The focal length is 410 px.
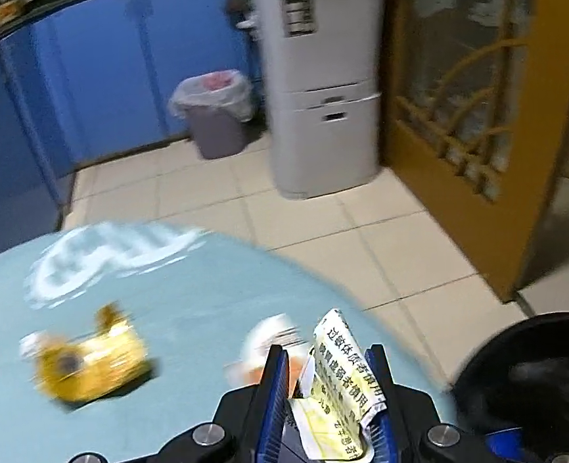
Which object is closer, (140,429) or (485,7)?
(140,429)

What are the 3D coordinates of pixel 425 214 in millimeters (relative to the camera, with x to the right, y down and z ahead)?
(442, -59, 1220)

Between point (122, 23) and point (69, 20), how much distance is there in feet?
0.740

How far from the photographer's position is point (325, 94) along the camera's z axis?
114.1cm

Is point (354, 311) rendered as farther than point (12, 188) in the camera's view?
No

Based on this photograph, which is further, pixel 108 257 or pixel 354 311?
pixel 108 257

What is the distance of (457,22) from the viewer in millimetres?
818

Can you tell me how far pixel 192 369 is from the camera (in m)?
0.222

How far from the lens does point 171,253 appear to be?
0.301 meters

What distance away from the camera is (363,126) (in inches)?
48.78

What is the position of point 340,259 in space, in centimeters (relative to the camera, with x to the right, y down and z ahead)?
(15.4, 7.7, 111.2)

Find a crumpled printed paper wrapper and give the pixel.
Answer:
[338,401]

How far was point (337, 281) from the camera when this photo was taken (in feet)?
3.442

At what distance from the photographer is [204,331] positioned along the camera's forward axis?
0.243 metres

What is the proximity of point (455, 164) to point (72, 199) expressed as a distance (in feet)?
4.794

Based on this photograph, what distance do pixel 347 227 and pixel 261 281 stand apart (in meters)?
0.967

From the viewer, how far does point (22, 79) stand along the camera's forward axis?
1.156 metres

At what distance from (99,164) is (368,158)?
3.985 ft
